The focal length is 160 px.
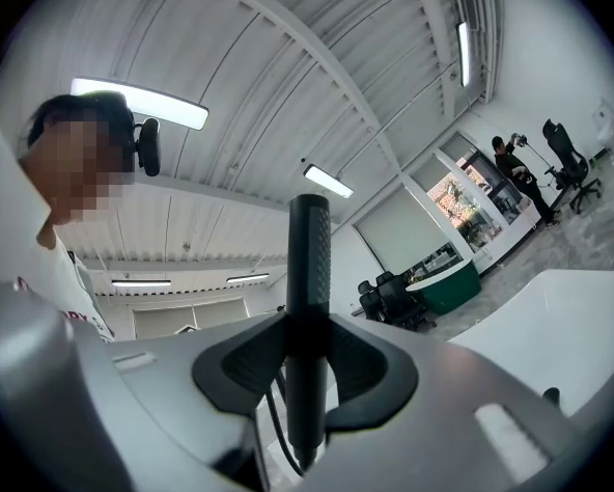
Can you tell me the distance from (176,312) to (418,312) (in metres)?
5.522

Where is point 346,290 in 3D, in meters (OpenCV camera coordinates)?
(0.982, 1.096, 3.728)

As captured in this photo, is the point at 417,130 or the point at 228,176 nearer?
the point at 228,176

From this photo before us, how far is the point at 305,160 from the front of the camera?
1.965m

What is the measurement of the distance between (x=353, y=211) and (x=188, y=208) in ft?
10.939

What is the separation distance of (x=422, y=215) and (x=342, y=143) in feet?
7.375

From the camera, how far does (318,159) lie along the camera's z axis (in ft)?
6.746

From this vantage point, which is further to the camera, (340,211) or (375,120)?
(340,211)

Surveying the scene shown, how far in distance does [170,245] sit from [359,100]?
3379mm

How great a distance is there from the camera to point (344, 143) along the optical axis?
1.960 m

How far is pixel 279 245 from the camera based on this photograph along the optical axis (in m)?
3.781

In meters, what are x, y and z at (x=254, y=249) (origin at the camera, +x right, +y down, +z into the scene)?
(-1.188, 0.088, 3.443)

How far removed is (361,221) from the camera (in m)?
3.685

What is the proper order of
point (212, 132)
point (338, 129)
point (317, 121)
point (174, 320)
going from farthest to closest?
point (174, 320)
point (338, 129)
point (317, 121)
point (212, 132)

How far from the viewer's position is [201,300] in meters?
3.952

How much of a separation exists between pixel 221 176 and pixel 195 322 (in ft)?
13.754

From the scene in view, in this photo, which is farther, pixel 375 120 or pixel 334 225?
pixel 334 225

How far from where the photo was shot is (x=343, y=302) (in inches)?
147.65

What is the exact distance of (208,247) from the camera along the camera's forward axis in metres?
2.641

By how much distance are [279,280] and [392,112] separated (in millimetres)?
5360

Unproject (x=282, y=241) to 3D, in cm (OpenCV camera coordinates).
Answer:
(-58.1, -11.0, 368.1)

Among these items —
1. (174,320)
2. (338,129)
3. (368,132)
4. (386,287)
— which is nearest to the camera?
(338,129)

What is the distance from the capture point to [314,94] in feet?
4.026
